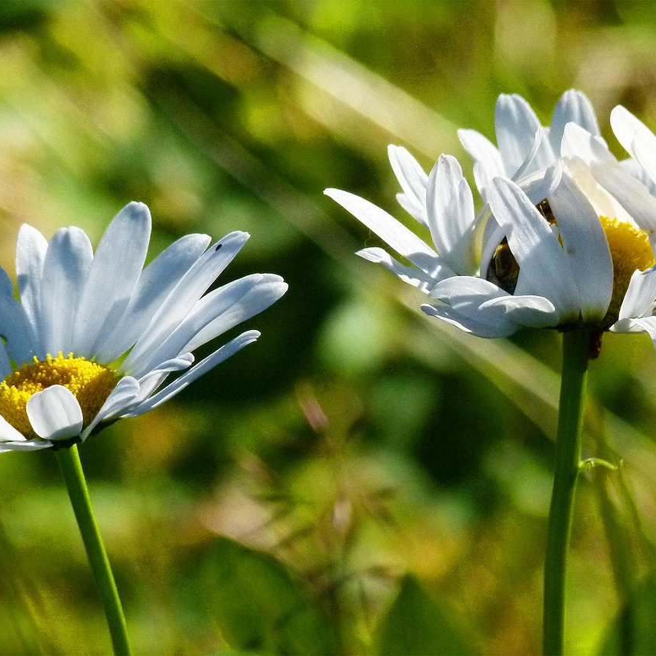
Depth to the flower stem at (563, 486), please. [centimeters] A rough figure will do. 15 centimeters.
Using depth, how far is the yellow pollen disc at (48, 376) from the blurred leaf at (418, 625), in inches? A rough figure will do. 2 inches.
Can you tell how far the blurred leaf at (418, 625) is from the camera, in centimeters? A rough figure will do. 18 centimeters.
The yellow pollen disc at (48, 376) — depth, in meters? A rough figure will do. 0.17 meters.
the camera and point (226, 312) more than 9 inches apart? No.
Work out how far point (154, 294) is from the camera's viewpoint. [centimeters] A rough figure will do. 17 centimeters.
